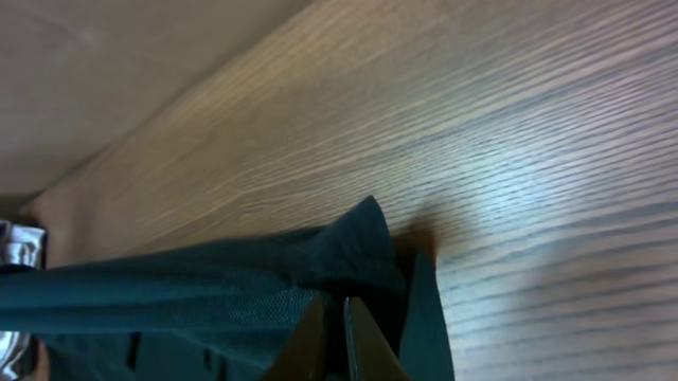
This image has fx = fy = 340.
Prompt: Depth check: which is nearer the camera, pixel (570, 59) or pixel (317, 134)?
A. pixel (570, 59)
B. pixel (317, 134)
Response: A

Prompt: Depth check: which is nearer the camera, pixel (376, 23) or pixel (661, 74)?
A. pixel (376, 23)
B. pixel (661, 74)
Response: B

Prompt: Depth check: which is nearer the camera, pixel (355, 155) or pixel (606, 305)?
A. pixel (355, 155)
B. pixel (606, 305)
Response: B

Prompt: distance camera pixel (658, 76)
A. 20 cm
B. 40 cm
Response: A

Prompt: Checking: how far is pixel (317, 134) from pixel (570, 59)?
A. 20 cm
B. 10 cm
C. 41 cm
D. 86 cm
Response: A

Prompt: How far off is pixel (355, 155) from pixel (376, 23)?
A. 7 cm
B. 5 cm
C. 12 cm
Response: C

